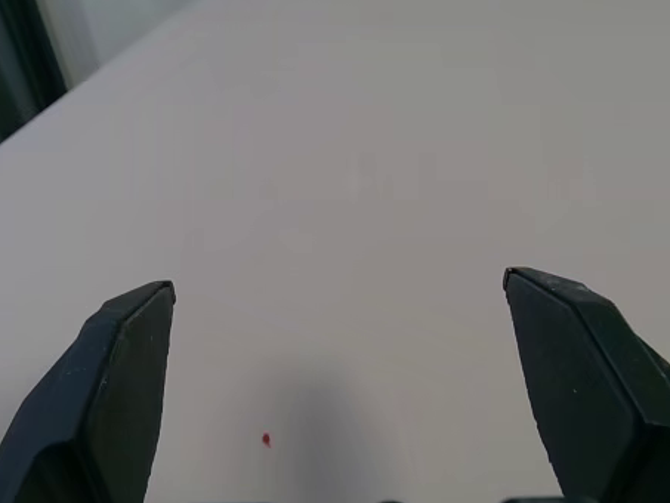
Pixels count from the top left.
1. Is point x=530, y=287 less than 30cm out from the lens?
yes
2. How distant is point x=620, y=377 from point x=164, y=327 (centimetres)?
8.0cm
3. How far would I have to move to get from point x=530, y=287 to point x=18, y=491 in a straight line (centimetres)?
9.1cm
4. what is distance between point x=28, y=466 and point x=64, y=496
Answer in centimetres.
0.9cm
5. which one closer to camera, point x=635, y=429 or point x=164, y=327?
point x=635, y=429
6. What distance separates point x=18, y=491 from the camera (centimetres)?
6.6cm
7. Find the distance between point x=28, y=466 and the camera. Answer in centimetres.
6.8cm
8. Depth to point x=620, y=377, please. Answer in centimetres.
8.4cm
